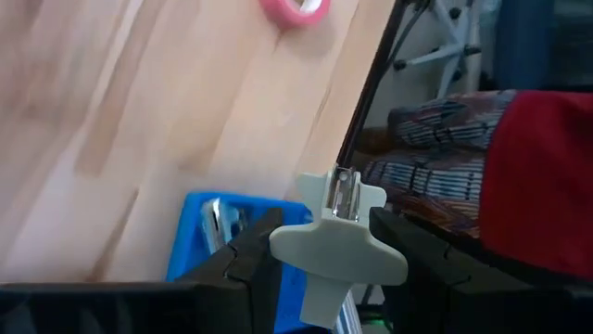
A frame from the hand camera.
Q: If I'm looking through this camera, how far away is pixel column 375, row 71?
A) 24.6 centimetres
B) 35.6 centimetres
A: B)
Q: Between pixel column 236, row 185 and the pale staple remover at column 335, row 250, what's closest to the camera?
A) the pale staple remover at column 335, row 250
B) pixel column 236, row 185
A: A)
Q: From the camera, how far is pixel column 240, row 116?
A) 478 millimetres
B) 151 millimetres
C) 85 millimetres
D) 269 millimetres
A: D)
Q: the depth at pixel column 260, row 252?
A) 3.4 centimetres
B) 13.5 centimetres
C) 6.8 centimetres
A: C)
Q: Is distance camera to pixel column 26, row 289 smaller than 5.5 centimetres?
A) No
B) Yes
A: B)
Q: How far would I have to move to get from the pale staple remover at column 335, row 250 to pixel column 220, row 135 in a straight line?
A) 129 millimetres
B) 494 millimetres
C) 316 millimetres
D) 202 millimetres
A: D)
